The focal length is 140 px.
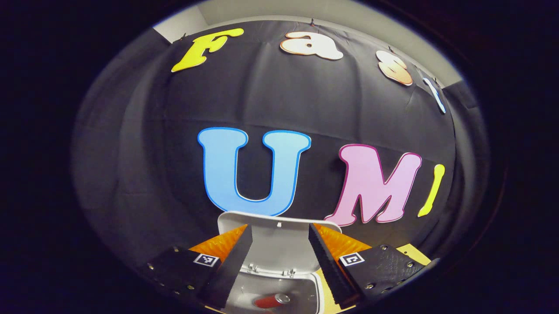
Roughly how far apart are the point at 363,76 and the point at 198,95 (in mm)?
585

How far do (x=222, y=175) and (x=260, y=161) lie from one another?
0.127 metres

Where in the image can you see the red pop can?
(273,299)

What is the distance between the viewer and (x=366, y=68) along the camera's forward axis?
33.3cm

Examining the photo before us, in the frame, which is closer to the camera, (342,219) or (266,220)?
(266,220)

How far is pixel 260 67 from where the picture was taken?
36.6cm

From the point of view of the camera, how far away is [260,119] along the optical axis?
1.246 feet

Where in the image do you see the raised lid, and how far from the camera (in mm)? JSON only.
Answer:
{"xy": [280, 239], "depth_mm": 183}

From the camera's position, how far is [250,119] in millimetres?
381

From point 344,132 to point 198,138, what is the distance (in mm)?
444

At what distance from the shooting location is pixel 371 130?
1.152ft

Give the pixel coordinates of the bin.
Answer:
(301, 290)

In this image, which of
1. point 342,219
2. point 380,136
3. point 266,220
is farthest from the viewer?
point 342,219

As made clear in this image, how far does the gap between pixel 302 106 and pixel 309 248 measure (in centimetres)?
38.8

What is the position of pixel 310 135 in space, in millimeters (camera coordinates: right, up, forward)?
(86, 78, 371)

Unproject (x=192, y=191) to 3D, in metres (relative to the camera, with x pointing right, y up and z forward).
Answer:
(-0.311, -0.126, 0.422)

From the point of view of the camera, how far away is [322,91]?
1.179 ft

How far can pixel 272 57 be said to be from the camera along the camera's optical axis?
362mm

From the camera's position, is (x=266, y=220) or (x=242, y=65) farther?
(x=242, y=65)

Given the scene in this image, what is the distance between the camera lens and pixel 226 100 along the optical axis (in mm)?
379
